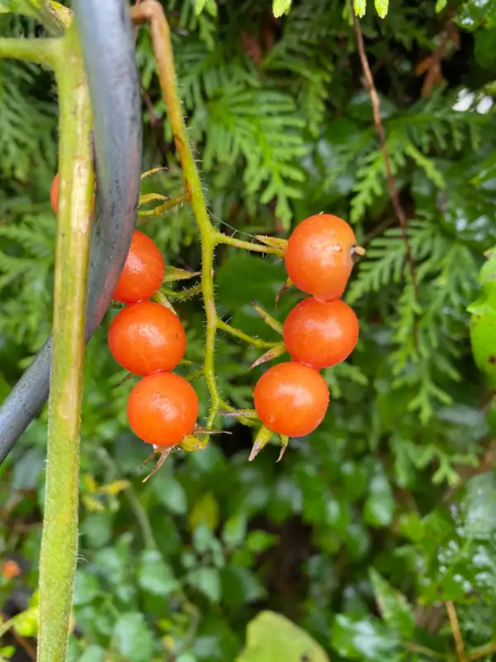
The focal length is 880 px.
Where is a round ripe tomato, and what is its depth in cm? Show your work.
Location: (321, 256)
Edge pixels: (318, 299), (323, 213)
Apparent size = sqrt((323 - 318)^2 + (299 - 213)^2) = 86 px
True size: about 1.7 cm
Depth = focal length * true size / apparent size = 880 * 1.7 / 86 = 17.4 cm
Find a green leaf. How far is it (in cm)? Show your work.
Location: (393, 605)
Edge pixels: (370, 568), (411, 635)
Apparent size = sqrt((411 - 370)^2 + (635 - 568)^2) = 79 px
True size: about 3.0 cm
Depth = focal length * true size / apparent size = 880 * 3.0 / 79 = 33.4 cm
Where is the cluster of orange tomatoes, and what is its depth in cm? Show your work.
Location: (279, 384)
Edge pixels: (123, 366), (349, 307)
Apparent size = sqrt((349 - 123)^2 + (366 - 307)^2) = 234 px
True size: about 5.1 cm
Depth = focal length * true size / apparent size = 880 * 5.1 / 234 = 19.2 cm
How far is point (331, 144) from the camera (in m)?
0.307
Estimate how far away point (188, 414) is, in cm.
19.2
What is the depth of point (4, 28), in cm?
28.5
